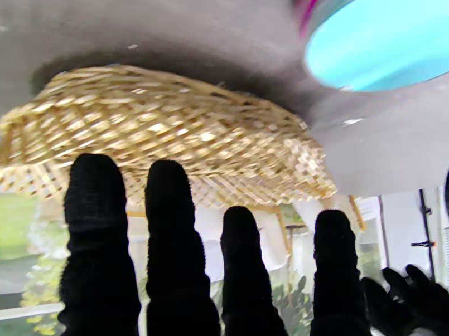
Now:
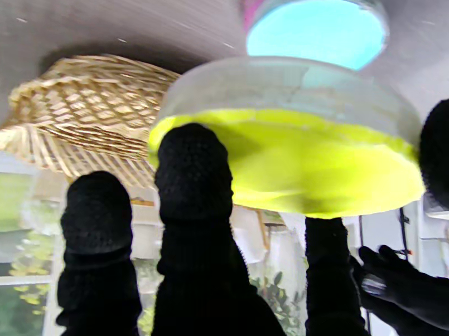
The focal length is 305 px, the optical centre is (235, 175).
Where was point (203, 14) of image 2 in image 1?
[241, 6]
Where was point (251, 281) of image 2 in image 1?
[275, 288]
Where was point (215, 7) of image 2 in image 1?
out of view
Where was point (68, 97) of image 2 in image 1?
[69, 125]
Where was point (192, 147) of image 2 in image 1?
moved
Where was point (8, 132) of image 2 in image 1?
out of view
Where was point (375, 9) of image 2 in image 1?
out of view
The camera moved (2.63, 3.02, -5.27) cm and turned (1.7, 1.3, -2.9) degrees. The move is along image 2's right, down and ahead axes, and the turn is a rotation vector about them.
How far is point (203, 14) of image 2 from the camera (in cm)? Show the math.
Same point in image 1: (241, 6)
Lens distortion: small
With the camera's turn undone = (241, 6) rotated by (-1.7, -1.3, 2.9) degrees = (242, 18)
Parallax in x = 242 − 203 = 39 px
Pixels from centre = 242 − 235 = 7 px
Depth = (focal length × move right − pixels from centre × move ahead) / parallax = (305 × 2.63 − 7 × (-5.27)) / 39 = (802.15 − (-36.89)) / 39 = 839.04 / 39 = 21.5 cm
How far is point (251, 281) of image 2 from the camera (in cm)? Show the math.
Same point in image 1: (275, 288)
Lens distortion: small
With the camera's turn undone = (275, 288) rotated by (-1.7, -1.3, 2.9) degrees = (262, 300)
Parallax in y = 300 − 281 = 19 px
Pixels from centre = 300 − 175 = 125 px
Depth = (focal length × move down − pixels from centre × move ahead) / parallax = (305 × 3.02 − 125 × (-5.27)) / 19 = (921.1 − (-658.75)) / 19 = 1579.85 / 19 = 83.1 cm
